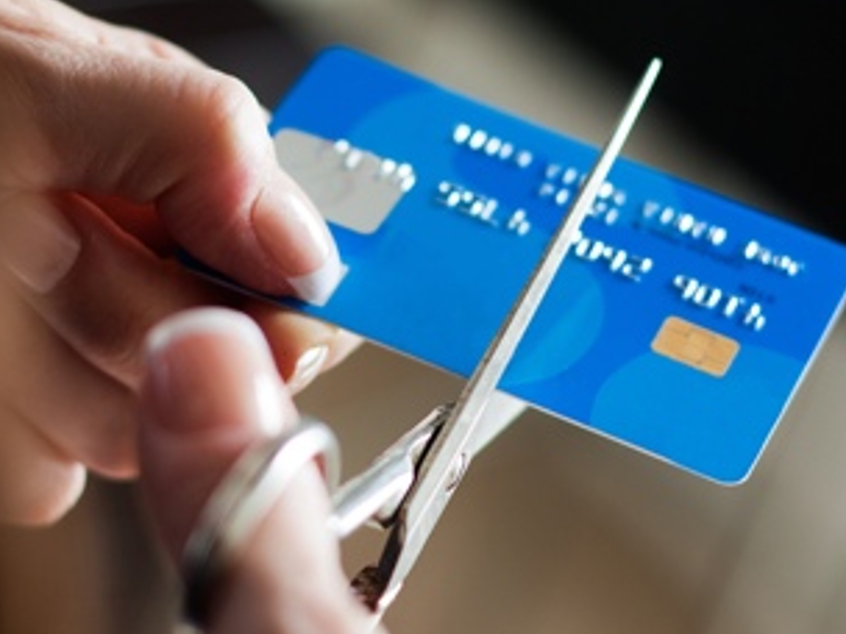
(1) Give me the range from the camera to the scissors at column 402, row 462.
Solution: around 385 millimeters
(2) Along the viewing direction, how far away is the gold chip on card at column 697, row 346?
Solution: around 430 millimeters
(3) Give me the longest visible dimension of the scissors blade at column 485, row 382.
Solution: around 80 millimeters
